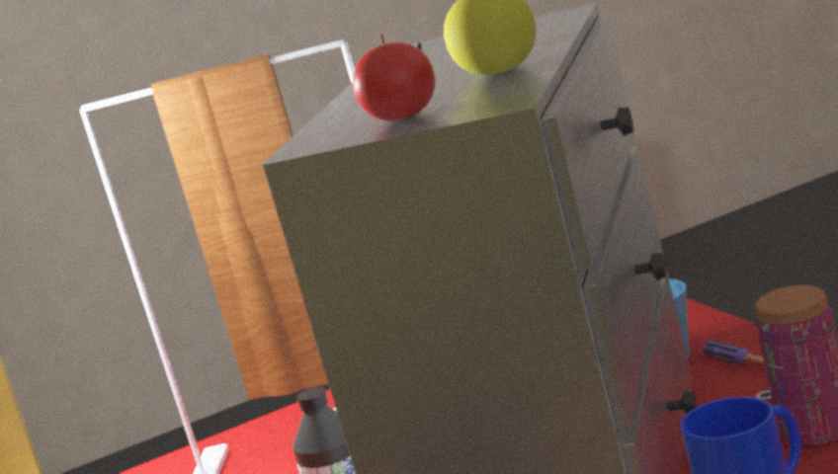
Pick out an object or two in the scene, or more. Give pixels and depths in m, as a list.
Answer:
- bottle (320, 436): 1.539 m
- screwdriver (730, 354): 1.761 m

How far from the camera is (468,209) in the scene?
124.5 cm

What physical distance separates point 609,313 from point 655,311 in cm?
30.2

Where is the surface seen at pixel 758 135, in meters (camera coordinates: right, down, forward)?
(1.132, -0.338, 5.095)

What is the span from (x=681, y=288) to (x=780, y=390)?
32.1 cm

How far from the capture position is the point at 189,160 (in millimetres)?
1717

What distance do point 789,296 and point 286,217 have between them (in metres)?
0.536

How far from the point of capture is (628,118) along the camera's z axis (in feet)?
4.645

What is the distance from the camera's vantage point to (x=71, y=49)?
423.0 cm

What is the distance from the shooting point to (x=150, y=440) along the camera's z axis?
4476 millimetres

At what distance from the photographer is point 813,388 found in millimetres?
1495

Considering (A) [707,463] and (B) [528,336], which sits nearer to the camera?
(B) [528,336]

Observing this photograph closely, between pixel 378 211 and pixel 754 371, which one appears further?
pixel 754 371

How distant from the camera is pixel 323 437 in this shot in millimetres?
1539

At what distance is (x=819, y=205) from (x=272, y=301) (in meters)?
3.493

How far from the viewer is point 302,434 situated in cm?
154.8

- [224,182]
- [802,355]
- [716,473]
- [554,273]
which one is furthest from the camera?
[224,182]

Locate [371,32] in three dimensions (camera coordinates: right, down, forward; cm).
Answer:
(-14.2, -60.9, 454.0)
